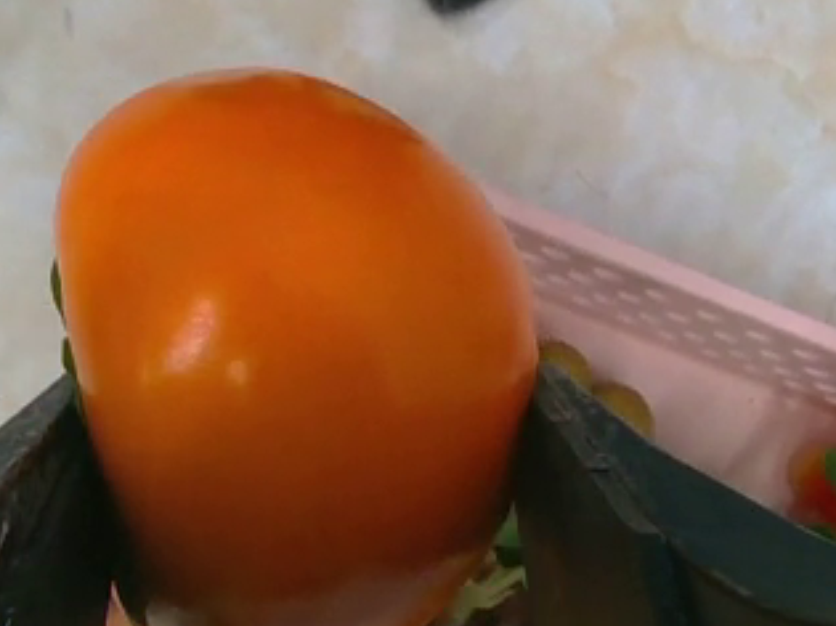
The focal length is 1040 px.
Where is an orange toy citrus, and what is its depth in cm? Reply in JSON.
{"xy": [295, 293], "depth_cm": 10.9}
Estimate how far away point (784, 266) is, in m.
0.35
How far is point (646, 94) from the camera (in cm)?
34.0
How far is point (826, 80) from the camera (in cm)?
35.3
